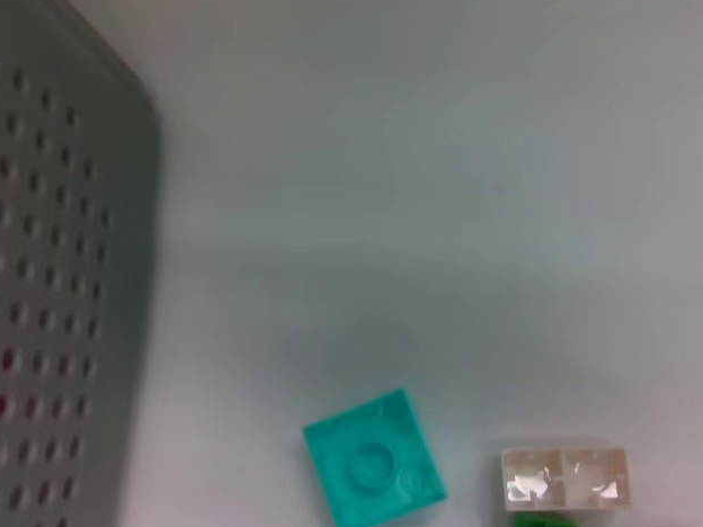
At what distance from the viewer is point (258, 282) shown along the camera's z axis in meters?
0.215

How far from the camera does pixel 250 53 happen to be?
0.751ft

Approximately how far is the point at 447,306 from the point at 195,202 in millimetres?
88

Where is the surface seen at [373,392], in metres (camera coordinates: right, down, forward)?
(0.006, 0.038, 0.203)

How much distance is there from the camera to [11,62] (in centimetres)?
14.9

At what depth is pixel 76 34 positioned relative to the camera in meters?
0.176

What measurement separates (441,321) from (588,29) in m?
0.099

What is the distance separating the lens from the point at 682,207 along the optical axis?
0.644 ft

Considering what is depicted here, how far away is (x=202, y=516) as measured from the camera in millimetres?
205

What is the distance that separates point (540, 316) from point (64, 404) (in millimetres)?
129

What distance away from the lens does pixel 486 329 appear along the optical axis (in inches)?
7.88

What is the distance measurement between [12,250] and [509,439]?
0.136 m

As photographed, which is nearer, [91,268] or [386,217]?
[91,268]

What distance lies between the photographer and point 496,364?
198 millimetres

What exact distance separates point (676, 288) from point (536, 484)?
0.067 m

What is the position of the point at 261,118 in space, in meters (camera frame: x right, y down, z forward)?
(-0.029, -0.047, 0.224)

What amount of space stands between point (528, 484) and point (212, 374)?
0.097 meters

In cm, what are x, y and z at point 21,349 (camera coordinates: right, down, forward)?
(-7.3, 1.9, 15.4)

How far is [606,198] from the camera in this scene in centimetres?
20.1

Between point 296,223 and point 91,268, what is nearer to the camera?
point 91,268
